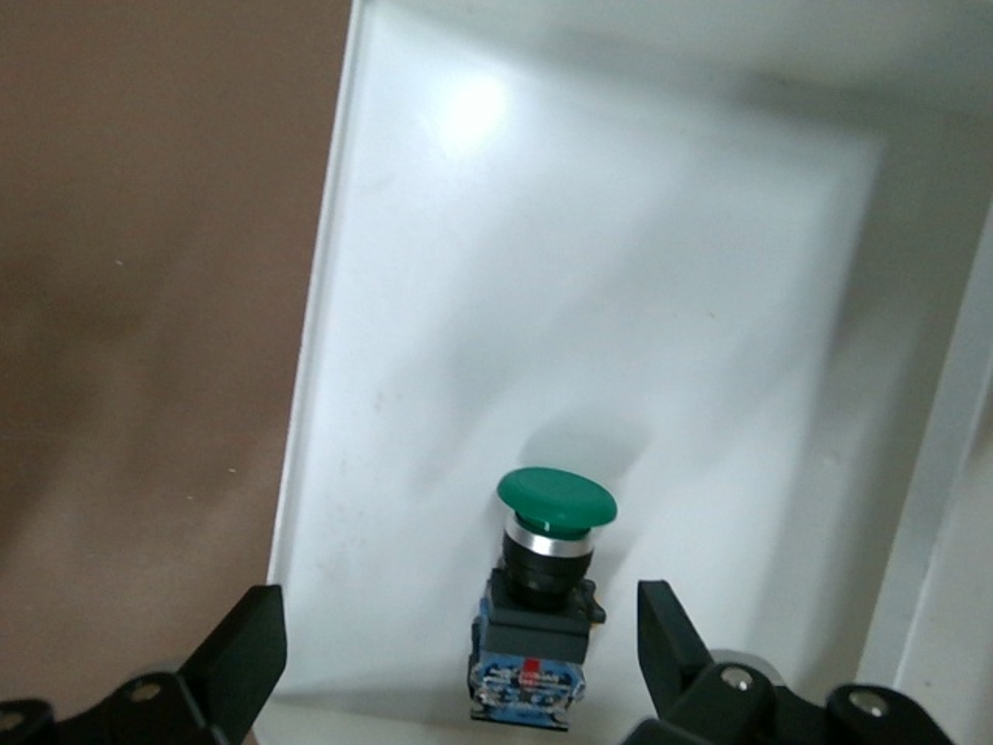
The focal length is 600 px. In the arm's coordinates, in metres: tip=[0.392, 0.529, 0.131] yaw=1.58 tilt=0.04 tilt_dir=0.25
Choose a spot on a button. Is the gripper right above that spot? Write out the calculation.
Button: pixel (542, 599)
Spot straight below the gripper: (466, 522)
Offset right in the image: about 0.024 m
Offset up in the image: about -0.013 m
Image right, in the arm's axes = (cos(yaw), sin(yaw)) = (cos(1.58), sin(1.58)) = (-0.009, 1.000)
Image up, in the arm's axes = (-sin(yaw), cos(yaw)) = (-1.000, -0.009)
Move = offset right * image right + offset up * image up = 0.024 * (-0.009, 1.000) + (-0.013) * (-1.000, -0.009) = (0.013, 0.024) m
Goal = tip + move = (0.392, 0.529) + (0.013, 0.024) = (0.405, 0.553) m
Distance to move = sqrt(0.013^2 + 0.024^2) = 0.027 m
Lined up (within 0.02 m)? 0.027 >= 0.02, so no
